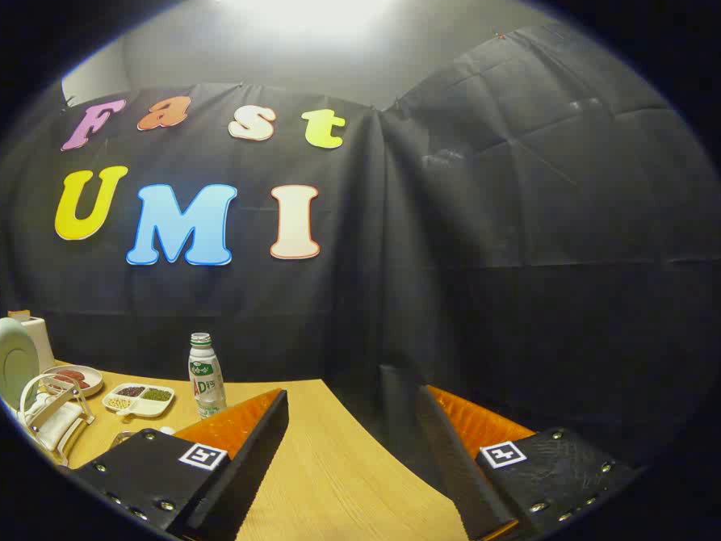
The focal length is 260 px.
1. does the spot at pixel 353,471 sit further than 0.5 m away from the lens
no
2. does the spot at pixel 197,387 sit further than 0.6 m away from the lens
no
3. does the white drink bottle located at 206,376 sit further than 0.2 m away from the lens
yes
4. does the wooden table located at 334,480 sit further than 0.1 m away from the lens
yes
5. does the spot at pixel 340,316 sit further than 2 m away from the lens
no
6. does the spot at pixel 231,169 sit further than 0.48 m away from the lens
yes
